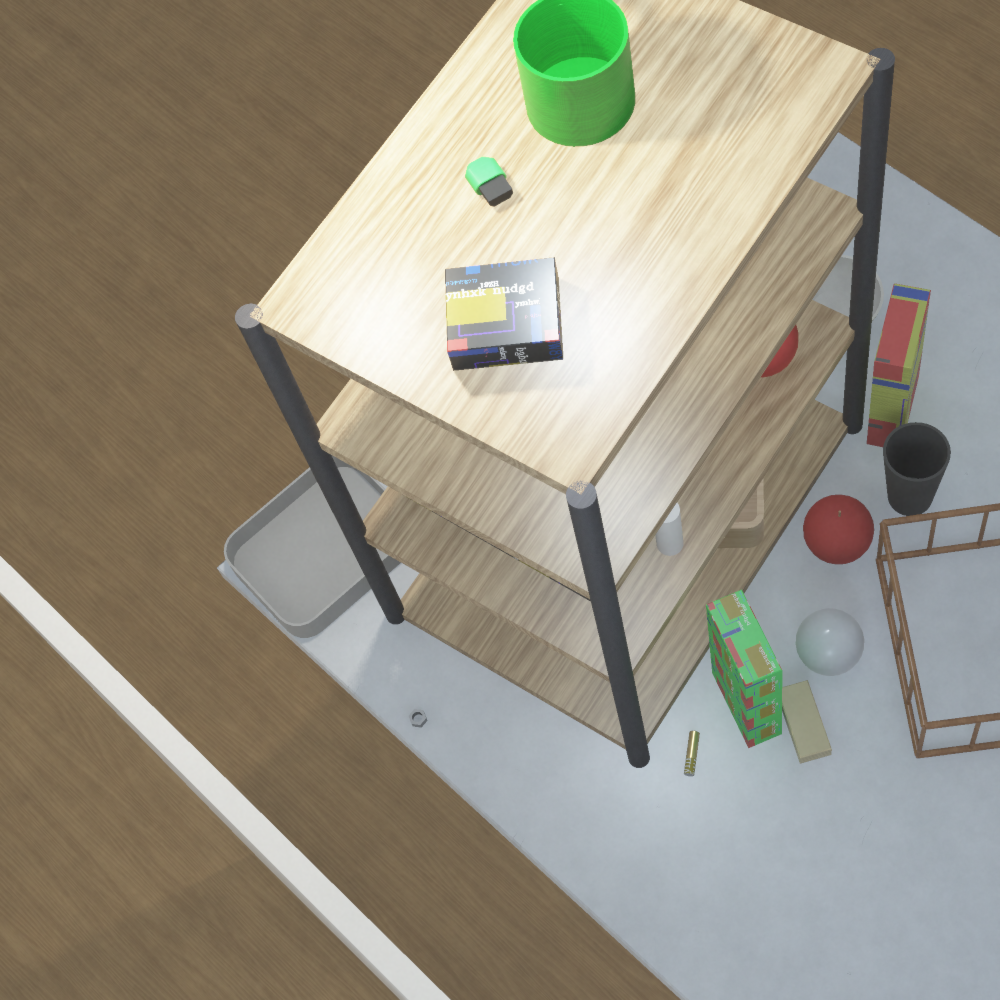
**Estimate depth: the ball at (830, 642). (in cm) No need to be exact.**
Somewhere near 179 centimetres.

**please estimate depth for pixel (301, 621)
(in cm) No need to be exact.**
Pixel (301, 621) sits about 194 centimetres away.

**Pick the nearer of the box at (745, 668) and the tray at (304, 553).**
The box is closest.

**Would the plug at (488, 180) be more than 67 centimetres from the camera in this shot?**
yes

**Which is closer to the camera if you compare pixel (788, 406) and pixel (314, 96)?**
Pixel (788, 406) is closer.

**Which is farther away in this picture, pixel (565, 703) or pixel (490, 474)?**
Pixel (565, 703) sits farther back.

**Is pixel (490, 173) more remote from the camera than pixel (970, 571)?**
no

